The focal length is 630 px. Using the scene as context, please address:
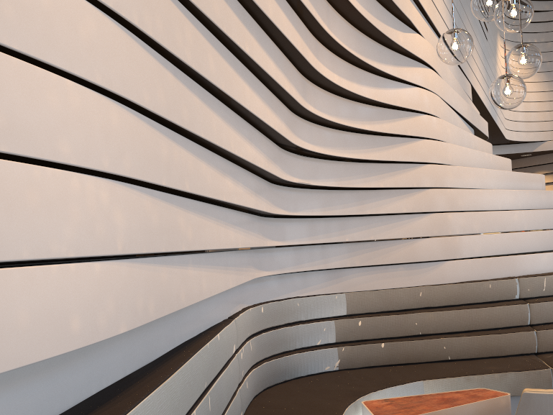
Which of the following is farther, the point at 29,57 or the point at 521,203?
the point at 521,203

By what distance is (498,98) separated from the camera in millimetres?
3104

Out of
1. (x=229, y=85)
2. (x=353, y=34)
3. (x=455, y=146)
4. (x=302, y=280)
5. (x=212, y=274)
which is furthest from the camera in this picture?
(x=455, y=146)

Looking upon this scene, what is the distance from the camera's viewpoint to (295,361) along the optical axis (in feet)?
13.5

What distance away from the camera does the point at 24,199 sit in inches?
42.6

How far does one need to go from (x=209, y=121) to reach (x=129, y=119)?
0.64 meters

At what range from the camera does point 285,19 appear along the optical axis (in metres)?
2.80

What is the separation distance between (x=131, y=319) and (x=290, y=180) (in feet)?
7.32

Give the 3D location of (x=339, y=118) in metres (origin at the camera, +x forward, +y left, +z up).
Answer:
(3.93, -0.38, 0.54)

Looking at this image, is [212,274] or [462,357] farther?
[462,357]

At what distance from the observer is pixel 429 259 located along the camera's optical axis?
4.70 metres

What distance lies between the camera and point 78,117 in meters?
1.27

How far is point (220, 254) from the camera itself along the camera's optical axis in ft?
8.65

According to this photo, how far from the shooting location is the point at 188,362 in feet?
6.77

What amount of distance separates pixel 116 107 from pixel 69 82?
199 mm

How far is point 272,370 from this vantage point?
12.9 ft

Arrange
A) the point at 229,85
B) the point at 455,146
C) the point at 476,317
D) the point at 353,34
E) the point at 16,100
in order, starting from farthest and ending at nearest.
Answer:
the point at 455,146, the point at 476,317, the point at 353,34, the point at 229,85, the point at 16,100

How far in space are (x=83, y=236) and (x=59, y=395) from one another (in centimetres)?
41

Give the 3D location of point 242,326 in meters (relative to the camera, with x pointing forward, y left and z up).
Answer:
(3.42, 0.18, -0.65)

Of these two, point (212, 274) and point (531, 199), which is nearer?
point (212, 274)

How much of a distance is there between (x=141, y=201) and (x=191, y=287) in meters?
0.59

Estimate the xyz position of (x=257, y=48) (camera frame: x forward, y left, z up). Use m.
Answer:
(2.56, 0.08, 0.63)

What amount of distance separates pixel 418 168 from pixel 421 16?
3.58ft
